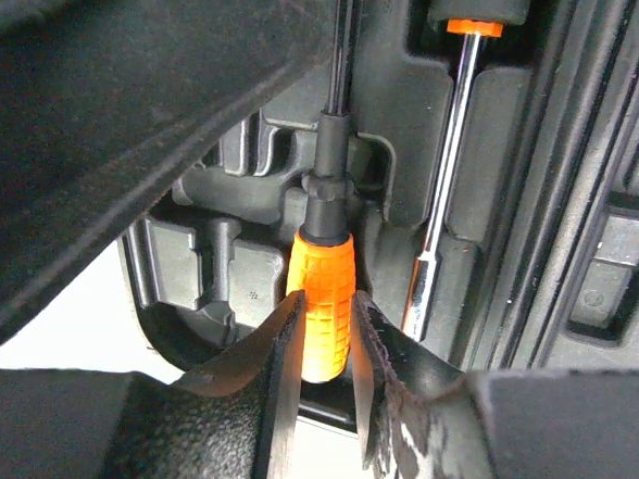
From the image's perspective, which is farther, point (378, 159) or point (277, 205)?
point (277, 205)

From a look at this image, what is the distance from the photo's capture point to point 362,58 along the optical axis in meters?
0.12

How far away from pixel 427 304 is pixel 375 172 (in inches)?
1.92

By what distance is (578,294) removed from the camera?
0.13 meters

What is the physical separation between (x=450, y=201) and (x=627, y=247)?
0.170 feet

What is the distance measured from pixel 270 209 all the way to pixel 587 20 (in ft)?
0.38

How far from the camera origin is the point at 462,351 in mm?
145

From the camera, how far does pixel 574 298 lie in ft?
0.41

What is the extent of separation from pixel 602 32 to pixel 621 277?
7.0 cm

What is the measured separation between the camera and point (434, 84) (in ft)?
0.39

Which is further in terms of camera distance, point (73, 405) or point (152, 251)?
point (152, 251)

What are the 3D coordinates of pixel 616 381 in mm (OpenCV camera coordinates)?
(23, 11, 32)

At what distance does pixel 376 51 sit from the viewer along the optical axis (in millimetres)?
121

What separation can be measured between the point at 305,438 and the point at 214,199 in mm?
136

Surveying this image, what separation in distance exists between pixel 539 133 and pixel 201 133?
9.0 cm

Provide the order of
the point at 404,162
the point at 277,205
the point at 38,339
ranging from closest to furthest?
the point at 404,162, the point at 277,205, the point at 38,339

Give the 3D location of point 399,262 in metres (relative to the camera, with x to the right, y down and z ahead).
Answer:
(0.028, 0.008, 0.150)

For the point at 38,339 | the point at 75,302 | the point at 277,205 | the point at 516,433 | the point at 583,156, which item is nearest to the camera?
the point at 516,433

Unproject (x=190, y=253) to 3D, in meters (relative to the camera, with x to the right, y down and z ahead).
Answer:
(-0.051, 0.006, 0.170)

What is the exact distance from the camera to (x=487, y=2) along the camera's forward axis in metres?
0.10

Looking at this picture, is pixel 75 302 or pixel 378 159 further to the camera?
pixel 75 302

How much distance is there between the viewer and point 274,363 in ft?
0.28

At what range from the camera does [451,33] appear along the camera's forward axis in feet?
0.39
